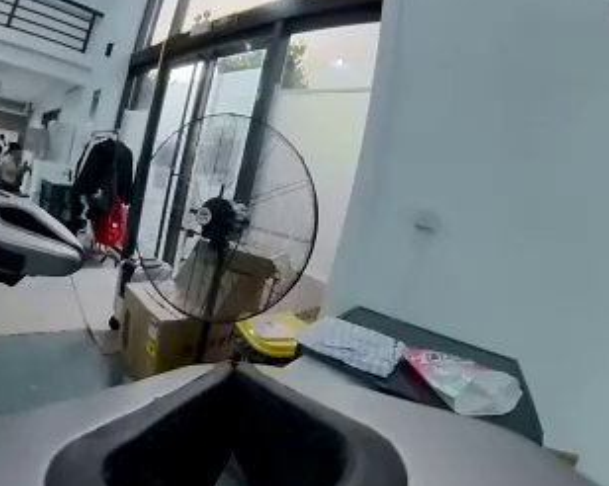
Can you tell how far point (x=260, y=103) is from the camera, in m?
Approx. 2.14 m.
Which lies at a shorter distance from the camera: point (x=56, y=212) or point (x=60, y=265)?
Point (x=60, y=265).
Tell me the distance from the camera to point (x=459, y=396). Report lengths in m.
Approx. 0.56 m.
Give me the depth of point (x=176, y=76). Report lengths in m.
Approx. 2.76 m.
Let me know the depth of point (x=26, y=24). Report lengths in m.
Approx. 2.50 m.
